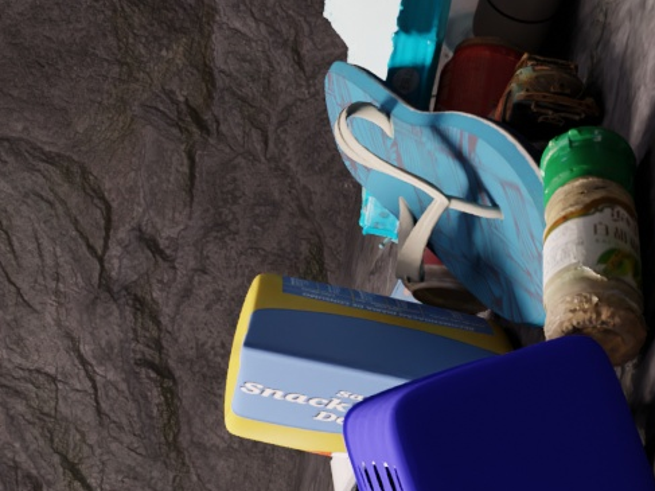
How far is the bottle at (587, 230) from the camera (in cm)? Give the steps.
Opposite edges: (602, 127), (613, 365)
Physical span ≈ 9.8 cm
Apparent span = √((613 − 602)² + (365 − 127)²) = 238 px
Focal length ≈ 1230 px
Distance from the camera = focal length × physical span / apparent span = 1230 × 9.8 / 238 = 50.6 cm
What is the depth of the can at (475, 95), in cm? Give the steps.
Opposite edges: (481, 37), (446, 307)
Physical span ≈ 17.4 cm
Apparent span = √((481 − 446)² + (307 − 37)²) = 272 px
Distance from the camera = focal length × physical span / apparent span = 1230 × 17.4 / 272 = 78.7 cm
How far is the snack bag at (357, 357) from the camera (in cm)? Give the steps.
Opposite edges: (245, 295), (511, 348)
Physical span ≈ 15.5 cm
Apparent span = √((511 − 245)² + (348 − 295)²) = 271 px
Distance from the camera = focal length × physical span / apparent span = 1230 × 15.5 / 271 = 70.4 cm
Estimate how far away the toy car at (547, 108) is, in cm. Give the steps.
Opposite edges: (519, 59), (600, 122)
Physical span ≈ 5.6 cm
Apparent span = √((600 − 519)² + (122 − 59)²) = 103 px
Distance from the camera = focal length × physical span / apparent span = 1230 × 5.6 / 103 = 66.9 cm
